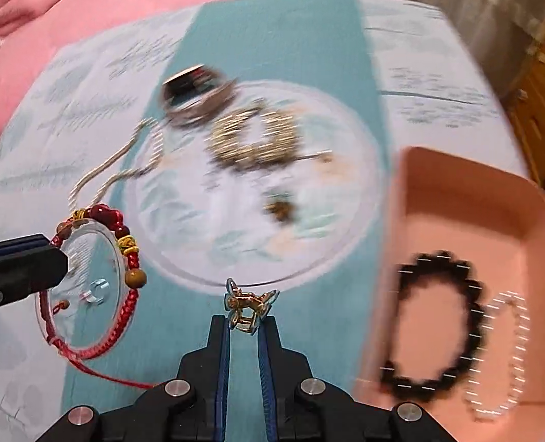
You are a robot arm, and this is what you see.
Can you see whether point (165, 163) or point (388, 23) is farther from the camera?
Answer:
point (388, 23)
how about point (454, 46), is it farther than 20 cm from the camera
Answer:
yes
What is the distance between the camera and point (465, 180)?
Answer:
18.9 cm
Report the depth value at point (156, 183).
Answer:
24.7 cm
Along the viewing direction, how far away is point (109, 203)?
Answer:
24.5 cm
How far apart are point (109, 203) and point (465, 180) in real space, point to point?
Answer:
28.1 cm
